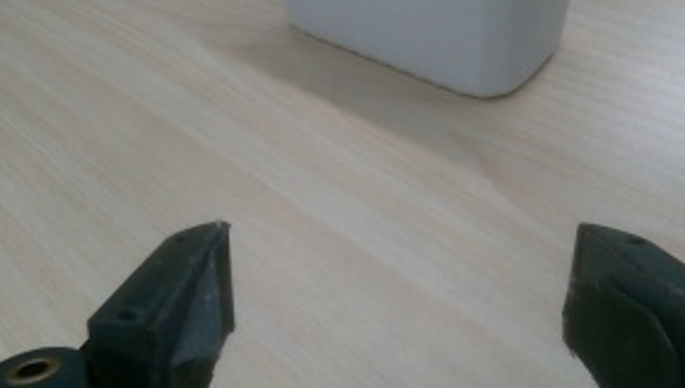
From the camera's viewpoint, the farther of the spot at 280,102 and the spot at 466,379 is the spot at 280,102.
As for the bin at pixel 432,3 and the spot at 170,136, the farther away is the spot at 170,136.
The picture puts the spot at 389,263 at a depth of 7.6 inches.
